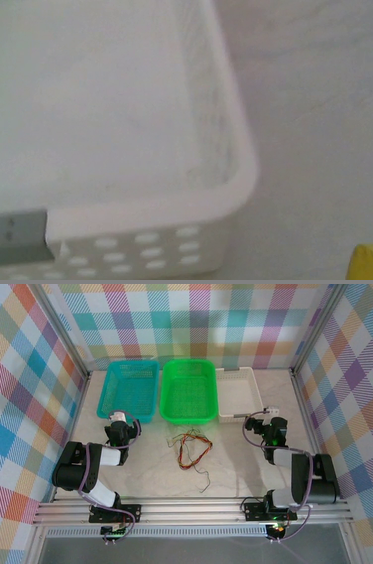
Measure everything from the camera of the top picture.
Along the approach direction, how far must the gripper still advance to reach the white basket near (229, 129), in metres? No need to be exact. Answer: 0.05m
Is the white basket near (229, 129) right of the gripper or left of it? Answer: right
